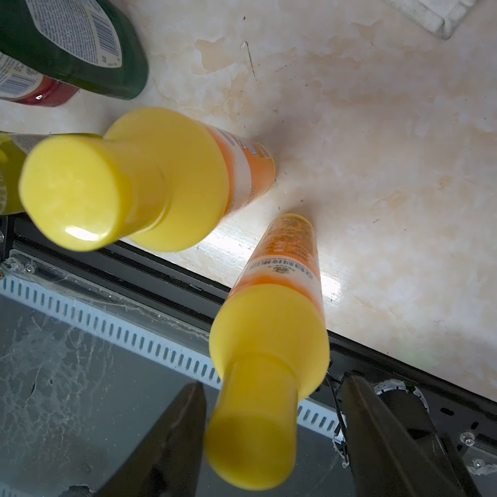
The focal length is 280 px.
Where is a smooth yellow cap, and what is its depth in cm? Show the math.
Position in the image: (250, 433)
Edge pixels: (209, 421), (296, 423)
Size in the image = sqrt((296 - 209)^2 + (423 - 421)^2) = 87 px
True size ≈ 2.6 cm
Depth = focal length * true size / size in the image = 280 * 2.6 / 87 = 8.4 cm
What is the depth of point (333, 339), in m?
0.339
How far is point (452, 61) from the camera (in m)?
0.259
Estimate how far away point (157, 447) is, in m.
0.066
